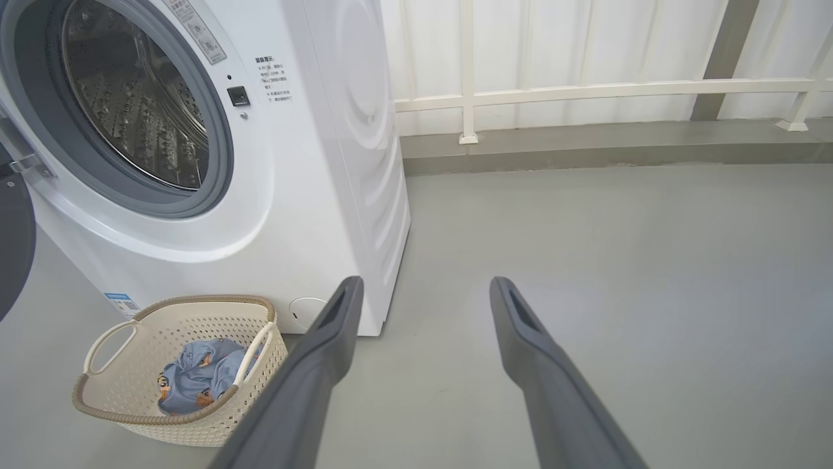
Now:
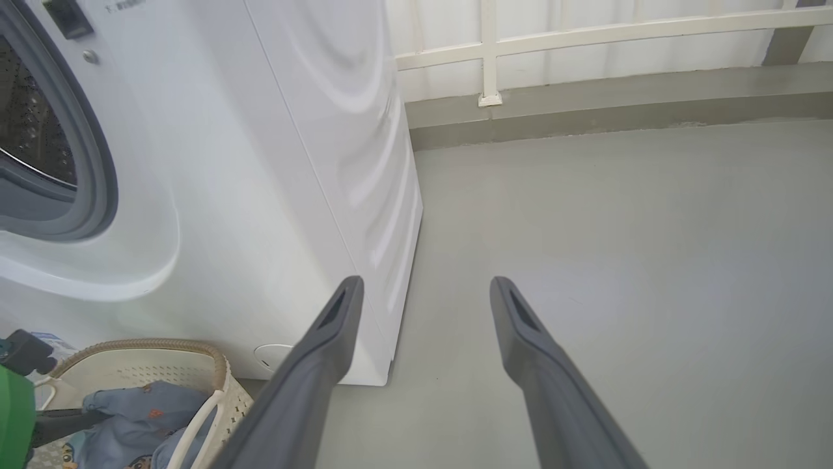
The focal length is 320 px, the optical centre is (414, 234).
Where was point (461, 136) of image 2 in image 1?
[444, 166]
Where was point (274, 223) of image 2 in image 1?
[326, 209]
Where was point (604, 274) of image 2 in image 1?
[541, 270]
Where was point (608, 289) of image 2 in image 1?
[542, 280]
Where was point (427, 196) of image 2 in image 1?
[415, 212]
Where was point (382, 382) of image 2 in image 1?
[377, 334]
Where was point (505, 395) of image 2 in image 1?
[461, 344]
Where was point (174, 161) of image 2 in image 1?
[278, 171]
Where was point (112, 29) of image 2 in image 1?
[266, 107]
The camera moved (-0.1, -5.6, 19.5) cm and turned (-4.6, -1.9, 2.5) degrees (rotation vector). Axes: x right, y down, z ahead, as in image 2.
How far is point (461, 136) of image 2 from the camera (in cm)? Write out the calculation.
Match in image 1: (444, 166)
Lens distortion: small
Corrected for the turn = (444, 166) rotated by (4.6, 1.9, -2.5) degrees = (452, 137)
Disparity in x = 452 − 461 = -9 px, too small to triangulate
Depth by eye ≈ 95.1 cm
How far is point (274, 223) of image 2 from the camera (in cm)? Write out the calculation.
Match in image 1: (326, 209)
Lens distortion: small
Corrected for the turn = (326, 209) rotated by (4.6, 1.9, -2.5) degrees = (335, 187)
Disparity in x = 335 − 274 = 61 px
Pixels from centre = 335 − 414 = -79 px
Depth = (focal length × move right − pixels from centre × move ahead) / disparity = (320 × (-0.1) − (-79) × 19.5) / 61 = (-32 − (-1540.5)) / 61 = 1508.5 / 61 = 24.7 cm
